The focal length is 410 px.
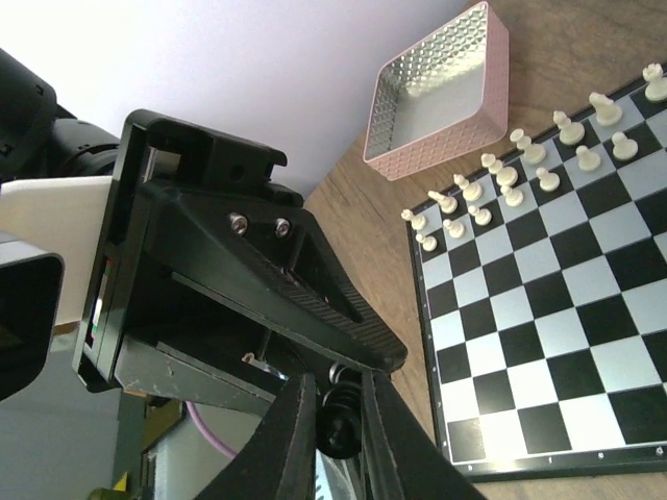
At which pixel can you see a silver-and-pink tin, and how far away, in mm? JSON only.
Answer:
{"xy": [490, 93], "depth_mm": 422}

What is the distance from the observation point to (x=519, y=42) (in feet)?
1.545

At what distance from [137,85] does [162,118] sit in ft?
1.803

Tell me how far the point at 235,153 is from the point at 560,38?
1.450 ft

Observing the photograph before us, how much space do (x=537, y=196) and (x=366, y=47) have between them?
41.4 centimetres

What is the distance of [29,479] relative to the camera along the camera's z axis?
1986 mm

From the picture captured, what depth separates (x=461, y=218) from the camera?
41.6 cm

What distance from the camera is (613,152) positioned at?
32.1 cm

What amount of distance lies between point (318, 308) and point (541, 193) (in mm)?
318

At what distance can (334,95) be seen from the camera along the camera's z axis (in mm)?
674

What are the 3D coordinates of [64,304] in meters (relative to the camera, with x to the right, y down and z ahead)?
(-0.089, 0.018, 0.134)

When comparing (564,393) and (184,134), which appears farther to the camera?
(564,393)

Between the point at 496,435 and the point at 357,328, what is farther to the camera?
the point at 496,435

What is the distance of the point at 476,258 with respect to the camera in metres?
0.384

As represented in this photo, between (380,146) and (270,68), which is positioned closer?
(380,146)

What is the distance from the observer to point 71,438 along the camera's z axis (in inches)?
83.88

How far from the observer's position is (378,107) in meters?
0.573

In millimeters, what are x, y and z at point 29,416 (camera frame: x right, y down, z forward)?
(-1537, 847, 2049)
